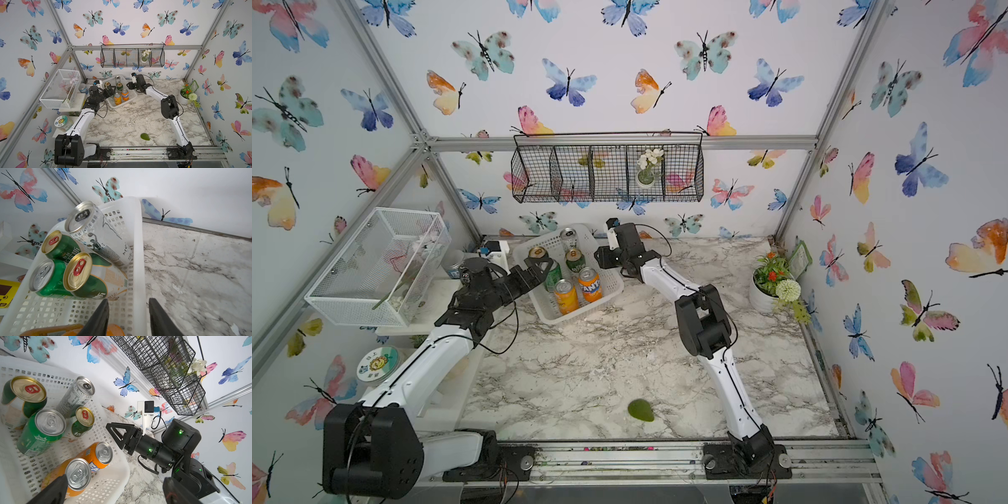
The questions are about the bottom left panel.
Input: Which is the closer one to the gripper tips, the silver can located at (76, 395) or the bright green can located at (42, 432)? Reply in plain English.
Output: The nearer one: the bright green can.
